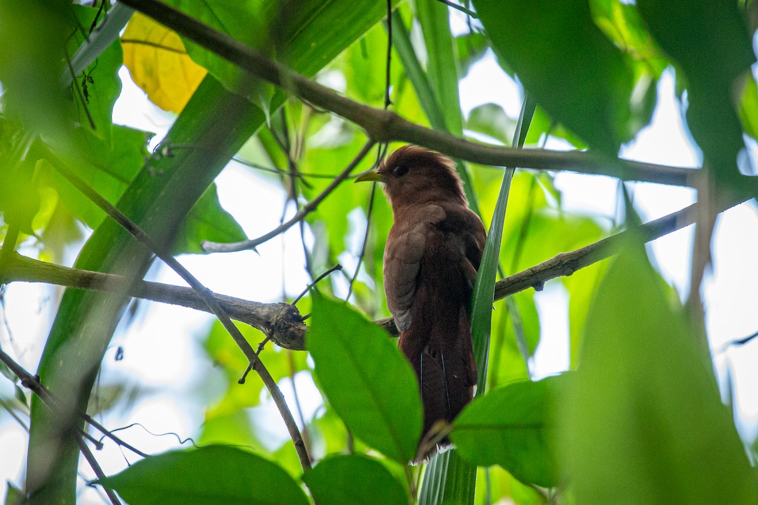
nearer of the rufous bird at (x=431, y=274) and the surface at (x=102, y=78) ... The surface at (x=102, y=78).
nearer of the surface at (x=554, y=86) and the surface at (x=241, y=395) ... The surface at (x=554, y=86).
the surface at (x=554, y=86) to the rufous bird at (x=431, y=274) straight line ... 37.1cm.
the surface at (x=329, y=357) range from camera ... 26.7cm.
direct distance the surface at (x=329, y=357)–the surface at (x=102, y=78) ... 25.0cm.
